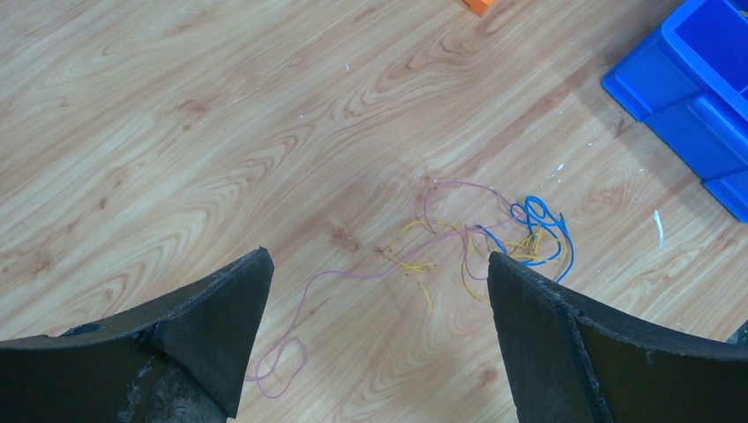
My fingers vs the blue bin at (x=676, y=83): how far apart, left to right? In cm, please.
24.1 centimetres to the right
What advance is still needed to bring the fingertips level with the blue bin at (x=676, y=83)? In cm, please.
approx. 19.6 centimetres
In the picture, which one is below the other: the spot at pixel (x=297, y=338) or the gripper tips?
the spot at pixel (x=297, y=338)
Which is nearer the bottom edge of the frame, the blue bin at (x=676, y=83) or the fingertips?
the fingertips
